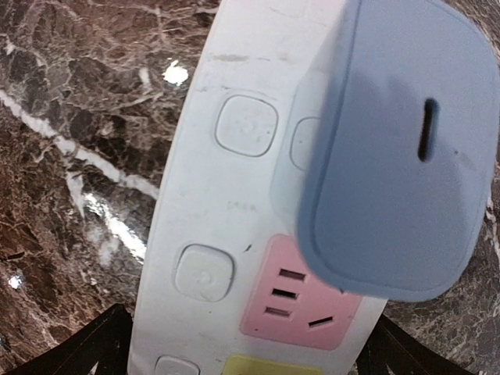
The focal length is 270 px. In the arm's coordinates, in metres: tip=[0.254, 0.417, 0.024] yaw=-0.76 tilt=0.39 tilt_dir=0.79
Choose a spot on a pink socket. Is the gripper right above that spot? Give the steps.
Pink socket: pixel (301, 301)
Where the gripper would land: (243, 324)
Offset right in the picture ~ 0.016 m
Offset up in the picture ~ 0.021 m
Picture right, in the arm's axes = (cos(yaw), sin(yaw)) = (cos(-0.76), sin(-0.76)) = (0.725, -0.689)
Picture up, in the arm's axes = (-sin(yaw), cos(yaw)) = (0.689, 0.725)
Move = offset right * picture right + offset up * picture up = 0.016 * (0.725, -0.689) + 0.021 * (0.689, 0.725) = (0.026, 0.004) m
Target = tip + move = (0.254, 0.417) + (0.026, 0.004) = (0.280, 0.421) m
Length of the move = sqrt(0.026**2 + 0.004**2) = 0.026 m
Lined up (within 0.02 m)? 0.026 >= 0.02, so no
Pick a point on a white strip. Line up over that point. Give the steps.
White strip: pixel (195, 195)
Where the gripper would land: (243, 324)
Offset right in the picture ~ -0.013 m
Offset up in the picture ~ 0.051 m
Picture right, in the arm's axes = (cos(yaw), sin(yaw)) = (cos(-0.76), sin(-0.76)) = (0.725, -0.689)
Picture up, in the arm's axes = (-sin(yaw), cos(yaw)) = (0.689, 0.725)
Move = offset right * picture right + offset up * picture up = -0.013 * (0.725, -0.689) + 0.051 * (0.689, 0.725) = (0.026, 0.046) m
Target = tip + move = (0.254, 0.417) + (0.026, 0.046) = (0.280, 0.463) m
Length of the move = sqrt(0.026**2 + 0.046**2) = 0.053 m
Lined up already (within 0.02 m)? 0.053 >= 0.02, so no
